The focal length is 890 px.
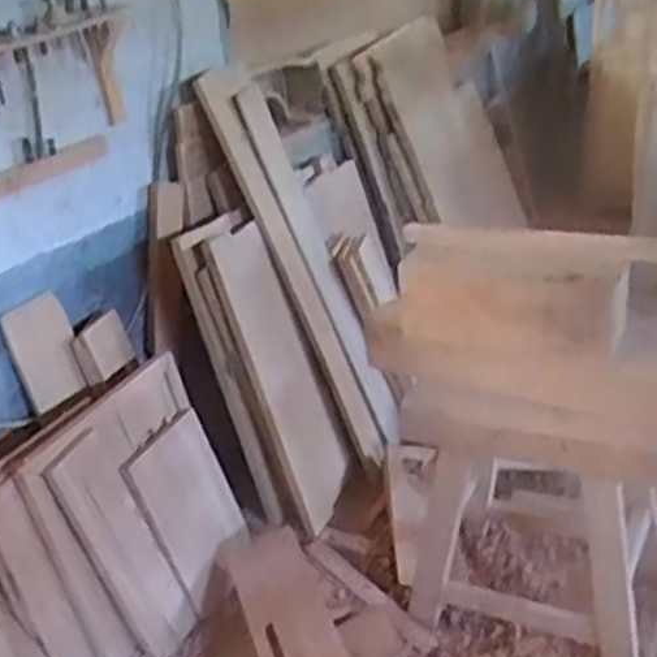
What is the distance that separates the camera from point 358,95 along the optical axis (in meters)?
2.316

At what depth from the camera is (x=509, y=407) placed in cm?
154.6

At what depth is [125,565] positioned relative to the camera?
5.511 ft

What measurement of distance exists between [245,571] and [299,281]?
2.176 ft

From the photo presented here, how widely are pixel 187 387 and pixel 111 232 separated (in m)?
0.366

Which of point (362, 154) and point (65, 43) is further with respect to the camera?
point (362, 154)

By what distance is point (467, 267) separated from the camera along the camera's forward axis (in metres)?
1.506

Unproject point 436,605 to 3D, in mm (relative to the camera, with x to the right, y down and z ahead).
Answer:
(222, 569, 1828)

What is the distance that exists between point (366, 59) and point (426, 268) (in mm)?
933

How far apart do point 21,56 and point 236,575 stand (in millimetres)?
1070

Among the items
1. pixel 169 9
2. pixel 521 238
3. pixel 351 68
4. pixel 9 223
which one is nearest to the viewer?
pixel 521 238

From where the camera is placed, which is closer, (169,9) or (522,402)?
(522,402)

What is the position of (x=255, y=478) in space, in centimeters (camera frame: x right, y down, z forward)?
(-16.4, 33.7, 199.6)

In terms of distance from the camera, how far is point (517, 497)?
6.765ft

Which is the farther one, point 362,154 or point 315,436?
point 362,154

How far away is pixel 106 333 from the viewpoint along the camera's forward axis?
181.3cm

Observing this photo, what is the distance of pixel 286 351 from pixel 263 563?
0.503 m

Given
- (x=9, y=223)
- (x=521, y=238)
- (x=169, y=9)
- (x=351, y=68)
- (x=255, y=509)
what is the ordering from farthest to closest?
(x=351, y=68), (x=255, y=509), (x=169, y=9), (x=9, y=223), (x=521, y=238)

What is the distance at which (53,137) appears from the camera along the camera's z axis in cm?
162.5

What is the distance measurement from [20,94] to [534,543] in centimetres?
141.6

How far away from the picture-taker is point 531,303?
4.962 feet

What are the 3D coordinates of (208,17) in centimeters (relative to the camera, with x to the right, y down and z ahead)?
(-25.4, -65.8, 190.7)

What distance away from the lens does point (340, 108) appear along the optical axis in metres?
2.333
